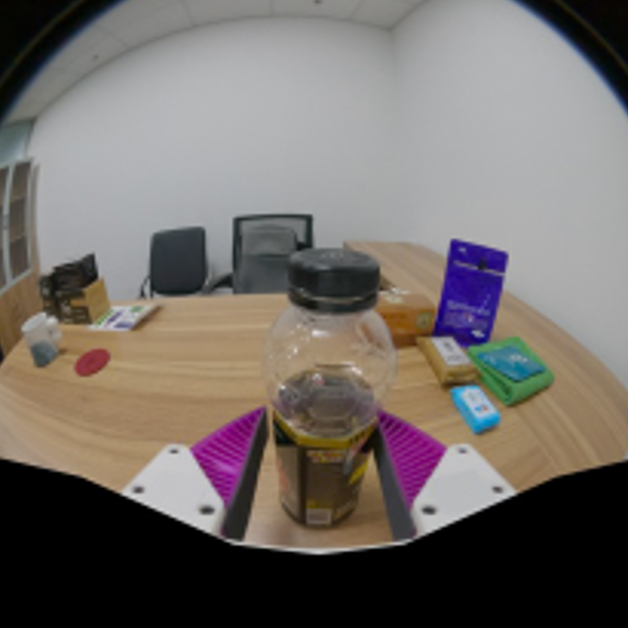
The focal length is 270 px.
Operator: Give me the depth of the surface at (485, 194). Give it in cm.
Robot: About 88.2 centimetres.
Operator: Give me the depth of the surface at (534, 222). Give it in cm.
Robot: About 65.1 centimetres.
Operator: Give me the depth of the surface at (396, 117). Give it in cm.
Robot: About 143.8 centimetres.
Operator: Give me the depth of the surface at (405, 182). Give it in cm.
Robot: About 154.8 centimetres.
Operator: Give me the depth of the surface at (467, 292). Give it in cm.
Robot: About 44.5 centimetres.
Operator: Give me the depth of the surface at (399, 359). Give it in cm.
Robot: About 43.6 centimetres.
